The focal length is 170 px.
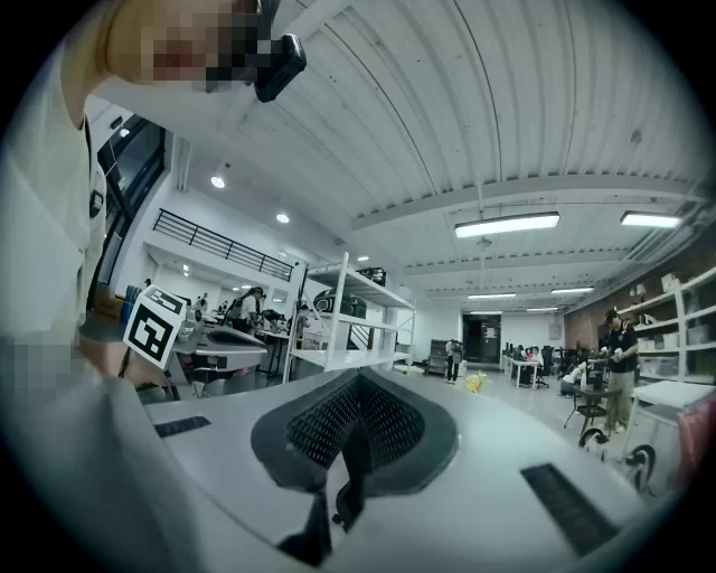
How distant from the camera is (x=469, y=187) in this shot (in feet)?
4.999

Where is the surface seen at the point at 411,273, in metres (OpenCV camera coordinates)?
(1.179, -0.315, 3.822)

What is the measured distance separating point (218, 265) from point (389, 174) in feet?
23.231

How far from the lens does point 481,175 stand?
1.341 meters

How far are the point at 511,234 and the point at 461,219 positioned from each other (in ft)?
3.077

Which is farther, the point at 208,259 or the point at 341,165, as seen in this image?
the point at 208,259

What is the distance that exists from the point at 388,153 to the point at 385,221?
83.6cm

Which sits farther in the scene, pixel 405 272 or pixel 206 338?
pixel 405 272

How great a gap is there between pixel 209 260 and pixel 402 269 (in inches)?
273.25

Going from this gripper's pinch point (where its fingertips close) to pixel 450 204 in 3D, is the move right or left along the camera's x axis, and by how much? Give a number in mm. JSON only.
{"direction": "right", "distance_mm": 987}

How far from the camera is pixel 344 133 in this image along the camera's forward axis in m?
1.230

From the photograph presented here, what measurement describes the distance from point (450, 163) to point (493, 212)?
957 mm

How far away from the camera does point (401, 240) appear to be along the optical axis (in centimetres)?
287.2

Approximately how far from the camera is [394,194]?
1.897m

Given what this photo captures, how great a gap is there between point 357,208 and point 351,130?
108.9 cm

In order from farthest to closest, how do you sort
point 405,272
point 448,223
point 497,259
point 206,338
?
1. point 405,272
2. point 497,259
3. point 448,223
4. point 206,338

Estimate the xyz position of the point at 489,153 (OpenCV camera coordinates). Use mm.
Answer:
(1200, -1240, 1098)

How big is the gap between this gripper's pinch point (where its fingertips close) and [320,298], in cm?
159.8

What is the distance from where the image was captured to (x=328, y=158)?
1.505m

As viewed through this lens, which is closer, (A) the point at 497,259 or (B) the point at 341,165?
(B) the point at 341,165

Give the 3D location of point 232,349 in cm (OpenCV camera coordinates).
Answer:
(-16.6, 8.1, 18.2)

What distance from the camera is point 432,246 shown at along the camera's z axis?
2902mm

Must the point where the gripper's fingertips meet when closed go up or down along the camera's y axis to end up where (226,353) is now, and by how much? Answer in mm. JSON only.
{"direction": "down", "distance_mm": 29}

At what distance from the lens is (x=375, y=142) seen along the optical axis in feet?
4.232

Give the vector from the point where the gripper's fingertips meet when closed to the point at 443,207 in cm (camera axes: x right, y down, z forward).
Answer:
(92.8, -93.4, 155.7)

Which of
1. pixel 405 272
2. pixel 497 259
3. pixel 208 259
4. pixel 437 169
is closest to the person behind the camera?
pixel 437 169

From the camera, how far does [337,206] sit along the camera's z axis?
7.336 feet
